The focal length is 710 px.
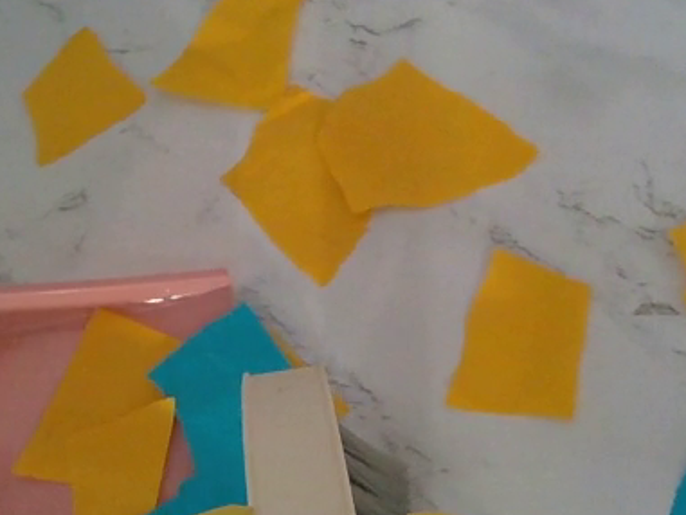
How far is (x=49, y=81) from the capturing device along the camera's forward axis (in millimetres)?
306

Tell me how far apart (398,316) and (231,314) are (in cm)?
6.1

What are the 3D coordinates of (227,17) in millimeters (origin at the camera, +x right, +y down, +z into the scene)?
(-50, -104, 306)

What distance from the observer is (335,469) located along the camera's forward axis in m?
0.100

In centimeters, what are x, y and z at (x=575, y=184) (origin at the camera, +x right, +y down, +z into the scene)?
(8.6, -2.7, 26.5)

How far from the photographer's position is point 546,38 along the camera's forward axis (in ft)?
0.939

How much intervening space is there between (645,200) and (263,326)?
0.481 ft

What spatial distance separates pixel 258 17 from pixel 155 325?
0.139 m

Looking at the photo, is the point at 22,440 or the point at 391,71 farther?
the point at 391,71

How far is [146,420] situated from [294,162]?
11.2 centimetres

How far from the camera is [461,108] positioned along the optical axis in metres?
0.280

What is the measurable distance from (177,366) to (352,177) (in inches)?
3.80

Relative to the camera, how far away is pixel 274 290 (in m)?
0.264

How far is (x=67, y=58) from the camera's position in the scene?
309 millimetres

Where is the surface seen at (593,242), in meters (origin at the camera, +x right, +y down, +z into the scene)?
(0.090, -0.005, 0.257)

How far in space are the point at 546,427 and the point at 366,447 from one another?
6.1cm

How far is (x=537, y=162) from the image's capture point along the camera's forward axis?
0.884ft

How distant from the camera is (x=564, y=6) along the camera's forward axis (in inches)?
11.42

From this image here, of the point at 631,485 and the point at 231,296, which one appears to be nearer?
the point at 631,485

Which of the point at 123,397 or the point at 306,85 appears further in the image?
the point at 306,85

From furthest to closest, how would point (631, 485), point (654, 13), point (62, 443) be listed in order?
point (654, 13), point (62, 443), point (631, 485)

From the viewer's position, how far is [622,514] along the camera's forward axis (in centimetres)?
22.8

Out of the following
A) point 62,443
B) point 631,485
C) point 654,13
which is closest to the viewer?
point 631,485
